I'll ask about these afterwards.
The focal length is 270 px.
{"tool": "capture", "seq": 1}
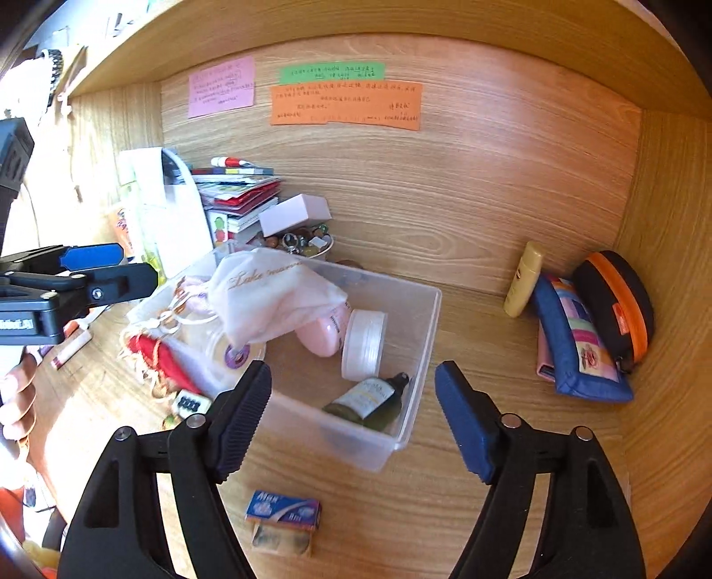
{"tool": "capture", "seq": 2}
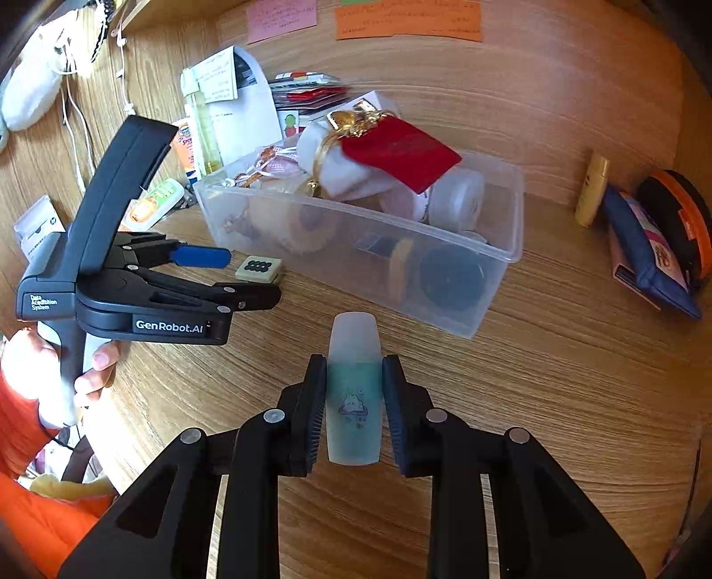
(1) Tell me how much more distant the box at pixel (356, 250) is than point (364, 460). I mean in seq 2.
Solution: approx. 66 mm
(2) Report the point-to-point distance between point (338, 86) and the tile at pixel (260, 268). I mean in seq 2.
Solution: approx. 281 mm
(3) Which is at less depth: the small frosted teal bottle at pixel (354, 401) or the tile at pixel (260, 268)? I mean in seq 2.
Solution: the small frosted teal bottle
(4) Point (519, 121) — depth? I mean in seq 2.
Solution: approx. 256 mm
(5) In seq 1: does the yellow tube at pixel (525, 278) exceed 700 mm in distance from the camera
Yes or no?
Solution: no
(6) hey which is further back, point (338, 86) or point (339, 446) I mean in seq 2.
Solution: point (338, 86)
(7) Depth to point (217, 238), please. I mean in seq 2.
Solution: approx. 252 mm
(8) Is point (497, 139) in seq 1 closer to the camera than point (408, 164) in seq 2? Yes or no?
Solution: no
